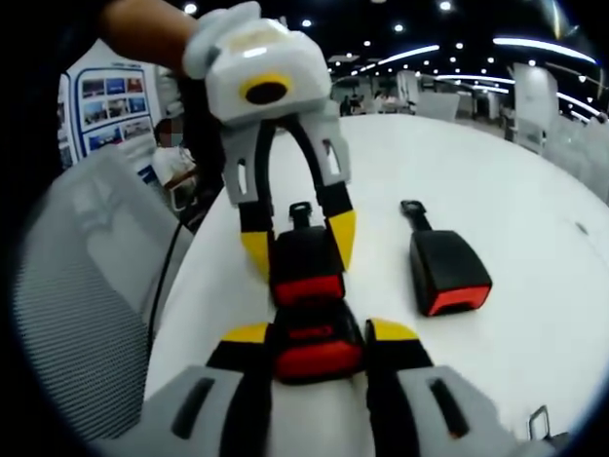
Can you tell me whether the surface at 335,264 or the surface at 417,71 is closer to the camera? Answer: Between the surface at 335,264 and the surface at 417,71, the one more in the foreground is the surface at 335,264.
how far away is the surface at 262,199 from the camera in this shot Answer: In camera coordinates, the surface at 262,199 has a depth of 5.9 in.
Work out how far the surface at 399,117 is from the camera's viewpoint. Answer: Measured from the camera, the surface at 399,117 is 40.1 in away.
Checking: how far is the surface at 262,199 from the surface at 335,264? Answer: The Euclidean distance from the surface at 262,199 to the surface at 335,264 measures 2.8 in.
What's the depth to the surface at 257,171? Answer: The depth of the surface at 257,171 is 5.9 in.
Quick check: how far is the surface at 372,207 from the surface at 258,132? Answer: Taking depth into account, the surface at 372,207 and the surface at 258,132 are 6.4 in apart.
Please report the distance between the lens and the surface at 372,207. Answer: Relative to the camera, the surface at 372,207 sits at a depth of 9.5 in.
